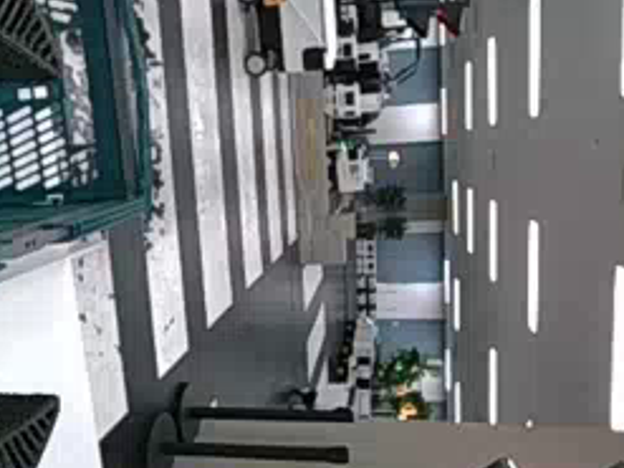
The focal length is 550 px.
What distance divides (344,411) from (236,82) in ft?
8.192

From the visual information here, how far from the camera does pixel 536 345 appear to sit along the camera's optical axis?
6301 millimetres

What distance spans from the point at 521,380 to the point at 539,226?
2.110m

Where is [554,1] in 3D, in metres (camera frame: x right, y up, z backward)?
(2.271, 2.196, -5.361)

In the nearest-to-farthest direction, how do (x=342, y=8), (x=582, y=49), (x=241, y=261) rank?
(x=241, y=261) → (x=582, y=49) → (x=342, y=8)

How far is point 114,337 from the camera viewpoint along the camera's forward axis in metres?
2.141

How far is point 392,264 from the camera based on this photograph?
46.723ft

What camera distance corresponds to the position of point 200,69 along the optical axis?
129.27 inches

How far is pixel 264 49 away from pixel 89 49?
165.23 inches

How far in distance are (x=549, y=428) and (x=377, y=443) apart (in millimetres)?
897

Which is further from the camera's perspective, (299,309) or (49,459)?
(299,309)

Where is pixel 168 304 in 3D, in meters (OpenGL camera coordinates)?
(-0.721, -0.354, -2.682)

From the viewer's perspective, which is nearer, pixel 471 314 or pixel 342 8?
pixel 342 8

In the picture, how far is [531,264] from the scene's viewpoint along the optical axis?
630.8 centimetres

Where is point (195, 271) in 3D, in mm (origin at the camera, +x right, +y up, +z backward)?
(-665, -216, -3077)

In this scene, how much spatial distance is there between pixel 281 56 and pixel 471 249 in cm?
735.0

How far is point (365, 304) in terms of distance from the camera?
14.495 metres

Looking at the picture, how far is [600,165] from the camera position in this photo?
14.422 feet

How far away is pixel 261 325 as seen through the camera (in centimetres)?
461.9

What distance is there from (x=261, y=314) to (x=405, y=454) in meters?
2.109

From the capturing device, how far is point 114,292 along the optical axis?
2.157m

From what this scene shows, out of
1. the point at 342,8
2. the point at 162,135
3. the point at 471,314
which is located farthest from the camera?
the point at 471,314
